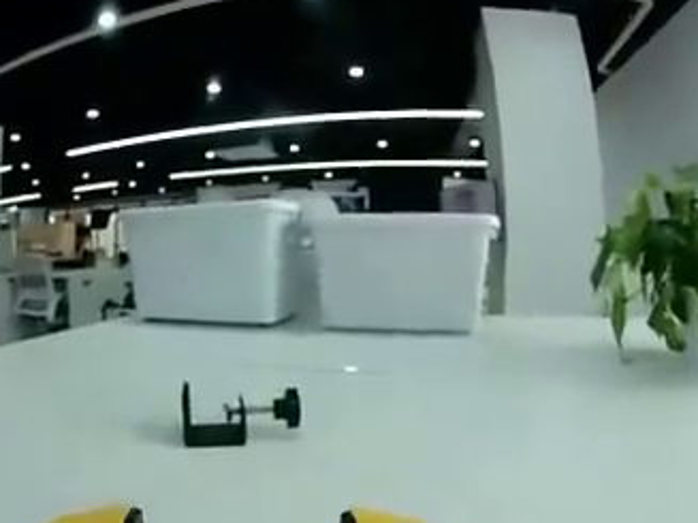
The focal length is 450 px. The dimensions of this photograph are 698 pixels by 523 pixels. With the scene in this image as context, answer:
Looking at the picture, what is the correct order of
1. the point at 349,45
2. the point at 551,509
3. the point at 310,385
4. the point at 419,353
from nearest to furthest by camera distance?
the point at 551,509, the point at 310,385, the point at 419,353, the point at 349,45

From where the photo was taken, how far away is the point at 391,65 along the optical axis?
4.43 meters

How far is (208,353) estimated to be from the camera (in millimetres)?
708

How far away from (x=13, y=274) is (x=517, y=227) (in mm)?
3746

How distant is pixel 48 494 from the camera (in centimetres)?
23.6

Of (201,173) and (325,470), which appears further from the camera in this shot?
(201,173)

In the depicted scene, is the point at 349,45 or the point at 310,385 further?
the point at 349,45

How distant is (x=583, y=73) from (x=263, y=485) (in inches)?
131.19

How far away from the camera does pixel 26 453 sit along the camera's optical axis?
28.9 centimetres

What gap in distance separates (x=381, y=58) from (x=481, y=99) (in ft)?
4.61

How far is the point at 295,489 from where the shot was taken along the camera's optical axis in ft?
0.97

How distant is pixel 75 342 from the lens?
2.432 feet

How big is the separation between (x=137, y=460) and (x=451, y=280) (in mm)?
709

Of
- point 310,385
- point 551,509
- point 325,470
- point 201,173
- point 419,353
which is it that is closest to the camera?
point 551,509

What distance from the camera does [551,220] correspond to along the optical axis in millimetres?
2724

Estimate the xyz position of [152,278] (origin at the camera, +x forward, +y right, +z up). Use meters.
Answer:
(0.992, -0.461, -0.037)

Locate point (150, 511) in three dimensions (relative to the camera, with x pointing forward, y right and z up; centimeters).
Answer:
(24.4, -12.4, -16.7)

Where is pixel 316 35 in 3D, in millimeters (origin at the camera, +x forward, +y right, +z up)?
(3846, -198, 2113)

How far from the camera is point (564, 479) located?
302mm

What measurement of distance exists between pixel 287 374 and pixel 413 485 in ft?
1.08

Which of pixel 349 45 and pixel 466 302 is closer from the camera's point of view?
pixel 466 302

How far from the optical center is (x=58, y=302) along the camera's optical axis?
2.85 meters

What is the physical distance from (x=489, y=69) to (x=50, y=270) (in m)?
3.65
